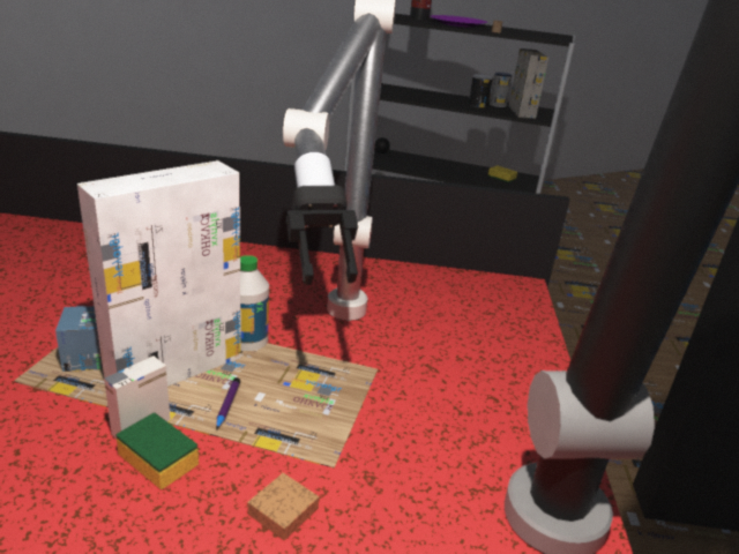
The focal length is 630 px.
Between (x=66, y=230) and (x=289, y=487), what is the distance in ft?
2.928

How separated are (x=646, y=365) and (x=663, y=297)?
87mm

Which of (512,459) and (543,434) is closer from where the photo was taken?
(543,434)

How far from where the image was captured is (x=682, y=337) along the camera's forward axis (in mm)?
2631

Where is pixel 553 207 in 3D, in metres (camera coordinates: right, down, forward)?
(0.373, -0.141, 1.271)

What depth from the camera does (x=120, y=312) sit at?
822mm

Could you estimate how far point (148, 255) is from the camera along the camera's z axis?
0.816m

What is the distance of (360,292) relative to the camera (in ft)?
3.798

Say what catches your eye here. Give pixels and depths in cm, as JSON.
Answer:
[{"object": "box", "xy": [283, 506], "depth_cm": 72.9}, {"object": "marker", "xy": [228, 401], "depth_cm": 89.2}, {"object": "bottle", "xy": [253, 305], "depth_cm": 98.4}]

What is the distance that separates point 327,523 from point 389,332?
42.6cm

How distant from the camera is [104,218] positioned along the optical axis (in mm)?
755

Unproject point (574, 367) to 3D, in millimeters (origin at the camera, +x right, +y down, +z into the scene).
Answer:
(214, 95, 655)

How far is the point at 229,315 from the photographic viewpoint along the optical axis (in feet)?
3.119

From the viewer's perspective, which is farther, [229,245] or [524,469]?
[229,245]

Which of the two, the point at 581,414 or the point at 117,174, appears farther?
the point at 117,174

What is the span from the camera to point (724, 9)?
442 mm

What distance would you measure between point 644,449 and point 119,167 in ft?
3.697

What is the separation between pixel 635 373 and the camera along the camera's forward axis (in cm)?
61.5
